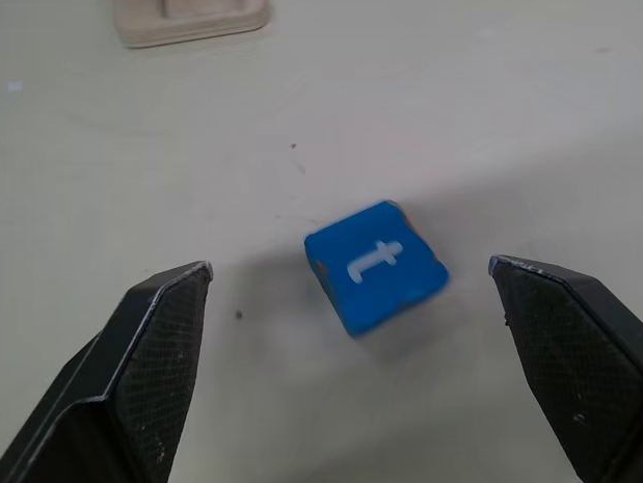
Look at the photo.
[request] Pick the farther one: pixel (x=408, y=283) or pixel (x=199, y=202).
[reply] Pixel (x=199, y=202) is further away.
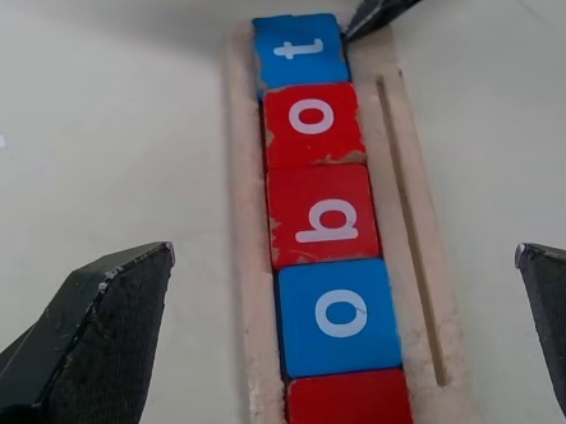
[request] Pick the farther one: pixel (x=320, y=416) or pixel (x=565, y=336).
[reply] Pixel (x=320, y=416) is further away.
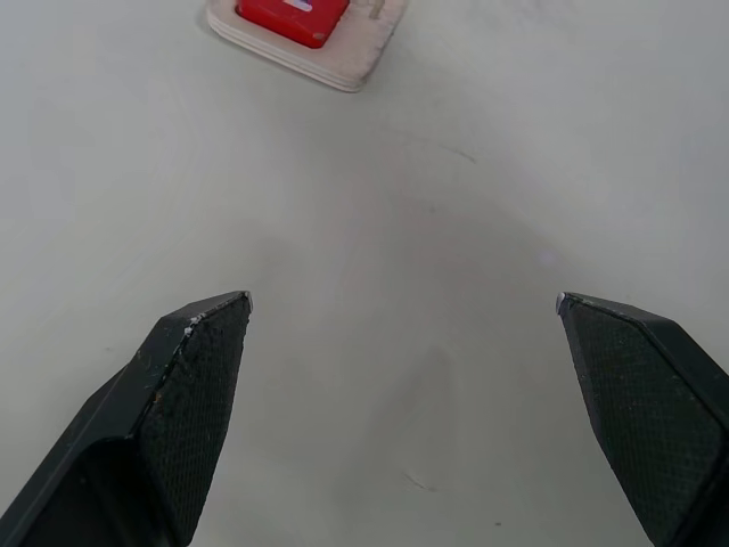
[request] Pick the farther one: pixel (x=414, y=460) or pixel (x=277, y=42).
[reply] Pixel (x=277, y=42) is further away.
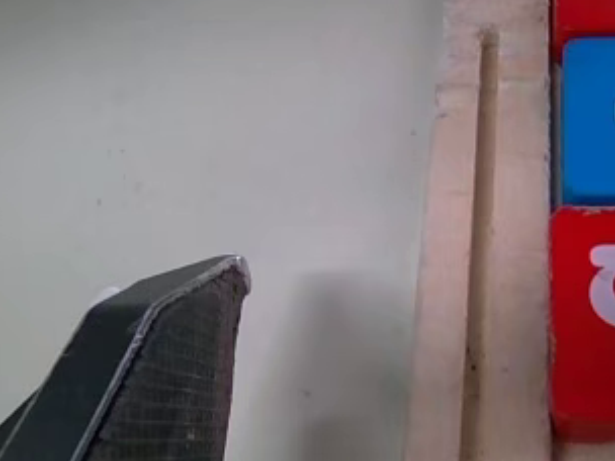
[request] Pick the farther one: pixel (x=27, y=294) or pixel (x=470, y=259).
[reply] Pixel (x=27, y=294) is further away.
